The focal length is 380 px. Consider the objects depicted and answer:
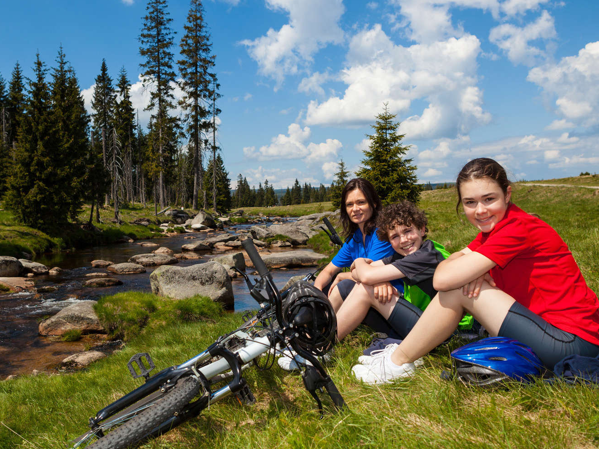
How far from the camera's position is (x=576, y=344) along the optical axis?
7.26ft

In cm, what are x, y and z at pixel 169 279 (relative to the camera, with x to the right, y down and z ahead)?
(-346, 148, 1004)

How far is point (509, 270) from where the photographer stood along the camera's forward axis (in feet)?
8.32

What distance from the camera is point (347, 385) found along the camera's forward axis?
9.65 ft

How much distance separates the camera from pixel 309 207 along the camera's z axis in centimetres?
7509

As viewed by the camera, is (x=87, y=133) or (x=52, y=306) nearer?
(x=52, y=306)

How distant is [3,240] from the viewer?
1643 centimetres

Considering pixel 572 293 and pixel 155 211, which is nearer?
pixel 572 293

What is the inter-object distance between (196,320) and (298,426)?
6.89 metres

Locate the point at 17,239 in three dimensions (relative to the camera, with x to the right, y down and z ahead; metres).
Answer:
(-12.82, 0.71, 17.20)

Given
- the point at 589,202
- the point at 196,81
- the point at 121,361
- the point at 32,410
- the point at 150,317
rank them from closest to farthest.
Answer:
1. the point at 32,410
2. the point at 121,361
3. the point at 150,317
4. the point at 589,202
5. the point at 196,81

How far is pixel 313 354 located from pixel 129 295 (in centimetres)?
852

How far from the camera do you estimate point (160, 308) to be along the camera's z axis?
9.13 meters

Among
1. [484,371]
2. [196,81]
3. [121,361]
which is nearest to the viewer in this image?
[484,371]

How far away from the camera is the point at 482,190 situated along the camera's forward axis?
102 inches

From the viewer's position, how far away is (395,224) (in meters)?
3.54

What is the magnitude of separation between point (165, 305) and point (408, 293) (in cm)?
717

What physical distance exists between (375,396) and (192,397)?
119cm

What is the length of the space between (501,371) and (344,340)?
6.28 feet

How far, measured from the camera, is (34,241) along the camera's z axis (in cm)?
1818

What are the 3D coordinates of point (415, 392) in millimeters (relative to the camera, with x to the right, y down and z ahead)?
(779, 1131, 2532)

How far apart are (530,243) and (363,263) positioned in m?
1.27

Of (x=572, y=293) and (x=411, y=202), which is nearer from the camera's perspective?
(x=572, y=293)
